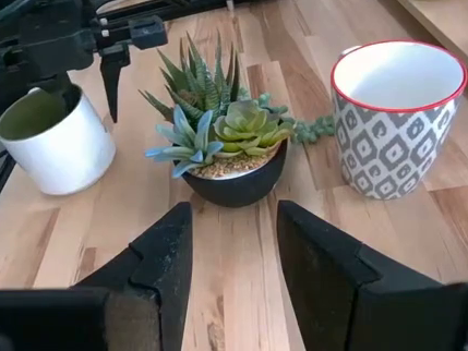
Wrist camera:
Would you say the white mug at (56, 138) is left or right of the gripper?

left

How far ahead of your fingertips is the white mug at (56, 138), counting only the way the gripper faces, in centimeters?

22.6 cm

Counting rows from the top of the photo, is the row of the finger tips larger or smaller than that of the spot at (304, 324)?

smaller

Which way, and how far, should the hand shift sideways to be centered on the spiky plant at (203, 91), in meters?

left by 0.011 m

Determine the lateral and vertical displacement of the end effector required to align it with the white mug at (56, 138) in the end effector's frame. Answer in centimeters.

left by 15.2 cm / down by 4.8 cm

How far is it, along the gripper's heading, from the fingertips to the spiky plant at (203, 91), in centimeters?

20.0 cm

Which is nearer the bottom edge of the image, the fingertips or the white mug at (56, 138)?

the fingertips

